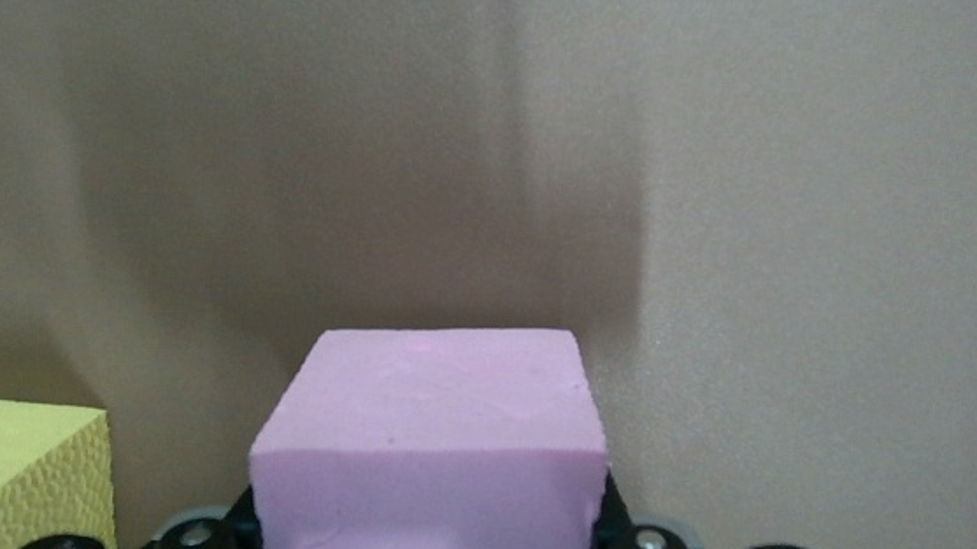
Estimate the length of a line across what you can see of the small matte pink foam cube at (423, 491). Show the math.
Real span ≈ 6.1 cm
Opposite edges: (255, 491), (602, 491)
Apparent span = 602 - 255 = 347 px
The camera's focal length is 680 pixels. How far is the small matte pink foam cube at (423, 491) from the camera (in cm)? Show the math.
Distance = focal length · real span / apparent span = 680 · 6.1 / 347 = 12.0 cm
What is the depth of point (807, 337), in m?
0.178
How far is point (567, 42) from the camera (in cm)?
16.8
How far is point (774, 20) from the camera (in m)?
0.164
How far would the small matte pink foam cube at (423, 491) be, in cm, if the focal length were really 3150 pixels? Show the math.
Distance = focal length · real span / apparent span = 3150 · 6.1 / 347 = 55.4 cm
